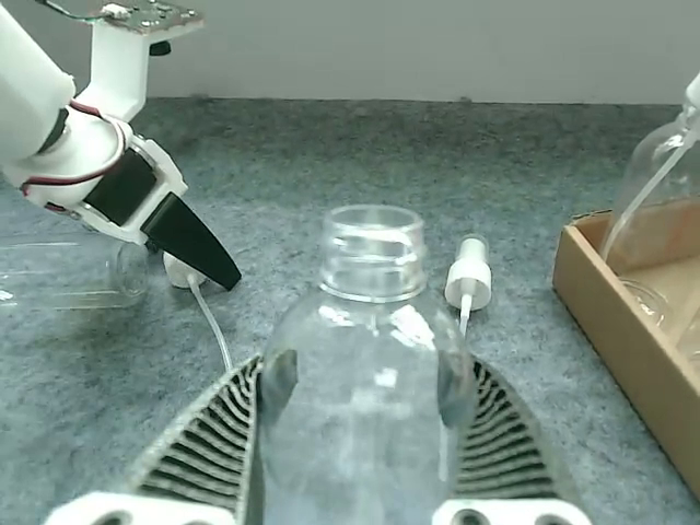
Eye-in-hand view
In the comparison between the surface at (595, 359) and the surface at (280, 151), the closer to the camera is the surface at (595, 359).
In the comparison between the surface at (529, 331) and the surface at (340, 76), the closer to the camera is the surface at (529, 331).
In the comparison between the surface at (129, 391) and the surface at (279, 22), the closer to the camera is the surface at (129, 391).
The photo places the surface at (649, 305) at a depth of 24.4 cm.
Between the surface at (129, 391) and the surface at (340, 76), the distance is 31.4 cm.
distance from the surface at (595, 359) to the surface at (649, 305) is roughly 4.2 cm
